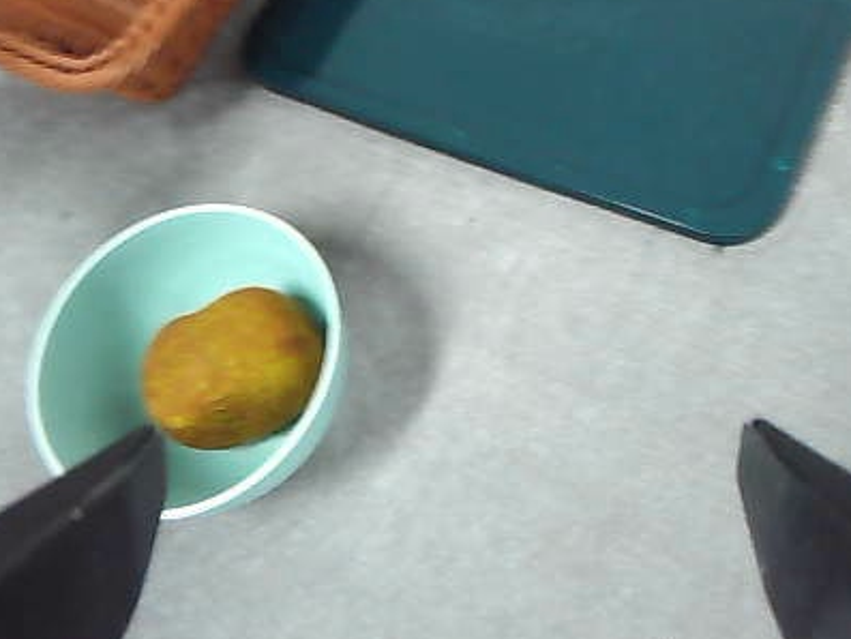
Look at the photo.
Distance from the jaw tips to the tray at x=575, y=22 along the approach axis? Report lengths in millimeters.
342

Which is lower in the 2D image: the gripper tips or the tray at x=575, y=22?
the gripper tips

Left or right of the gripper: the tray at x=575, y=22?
right

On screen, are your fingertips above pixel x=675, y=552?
yes

